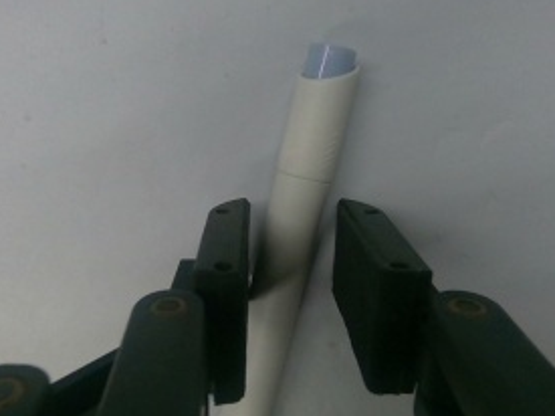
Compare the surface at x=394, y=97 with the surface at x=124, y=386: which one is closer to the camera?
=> the surface at x=124, y=386
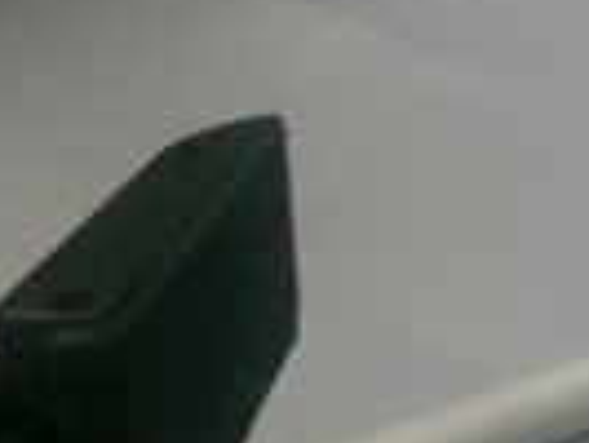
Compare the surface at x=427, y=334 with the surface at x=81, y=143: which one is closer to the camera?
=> the surface at x=427, y=334
